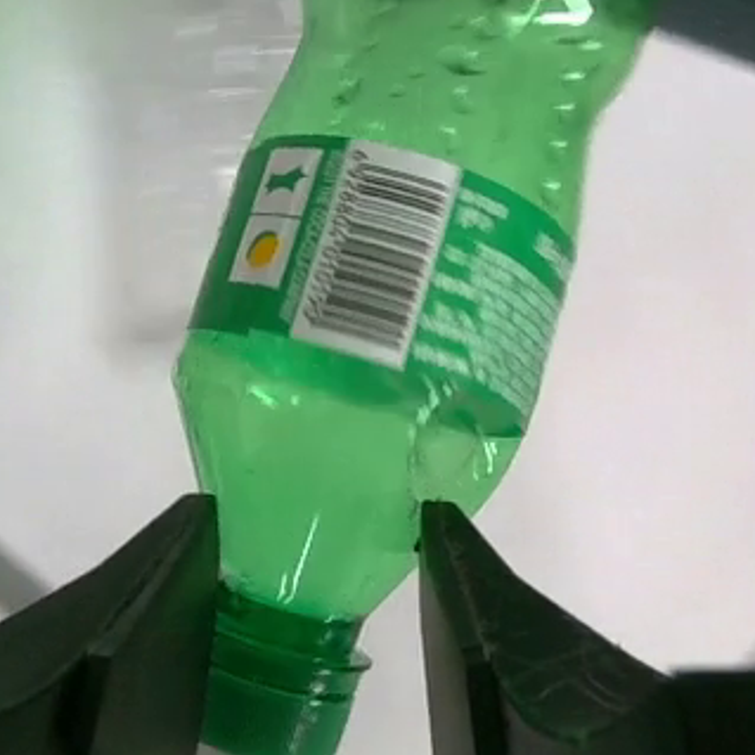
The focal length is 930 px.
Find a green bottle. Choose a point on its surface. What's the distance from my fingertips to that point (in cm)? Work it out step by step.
Where the fingertips would meet: at (318, 518), depth: about 14.9 cm
Green bottle: at (394, 289), depth: about 13.8 cm
Forward = object depth - fingertip depth = 13.8 - 14.9 = -1.1 cm
Right of the fingertips: about 1.2 cm
Down from the fingertips: about -3.5 cm
Distance = sqrt(forward^2 + right^2 + down^2) = sqrt((-1.1)^2 + 1.2^2 + (-3.5)^2) = 3.9 cm
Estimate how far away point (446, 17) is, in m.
0.154
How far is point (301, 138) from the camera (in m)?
0.148
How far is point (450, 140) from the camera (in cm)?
14.6
